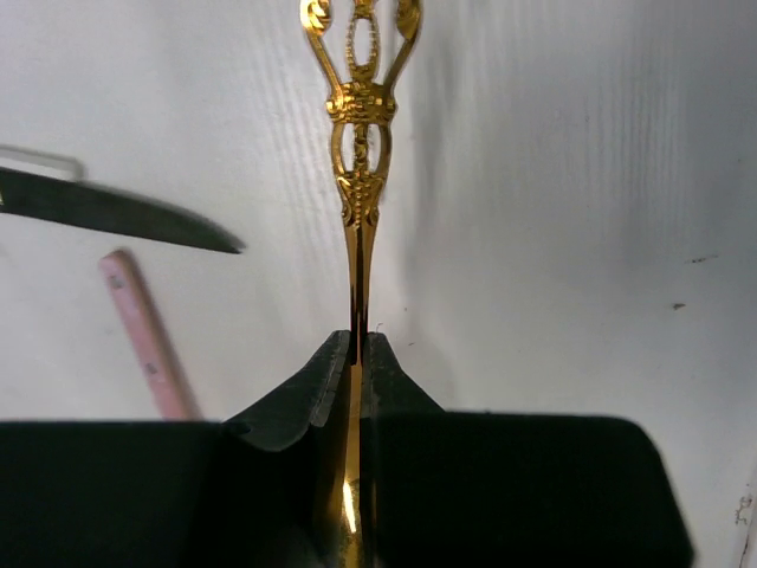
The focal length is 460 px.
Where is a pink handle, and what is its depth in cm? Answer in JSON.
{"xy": [142, 337], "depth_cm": 22.0}
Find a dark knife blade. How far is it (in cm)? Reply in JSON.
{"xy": [120, 213], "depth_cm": 18.9}
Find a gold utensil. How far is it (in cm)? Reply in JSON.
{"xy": [361, 153], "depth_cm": 11.7}
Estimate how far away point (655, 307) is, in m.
0.167
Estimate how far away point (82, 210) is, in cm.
19.1
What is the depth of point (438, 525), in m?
0.034
